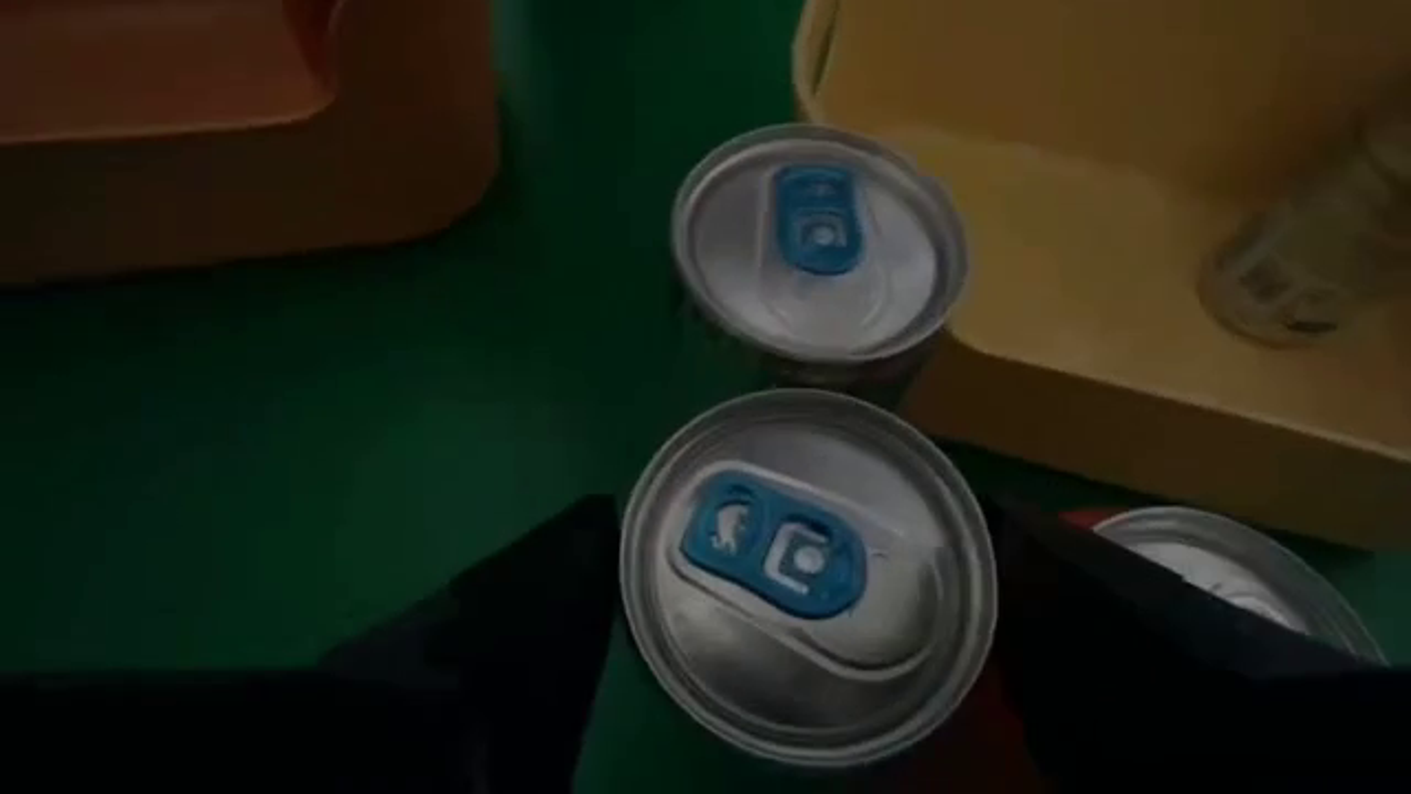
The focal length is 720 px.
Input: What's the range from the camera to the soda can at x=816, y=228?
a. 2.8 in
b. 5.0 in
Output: b
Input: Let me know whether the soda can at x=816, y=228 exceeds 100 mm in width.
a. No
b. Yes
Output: a
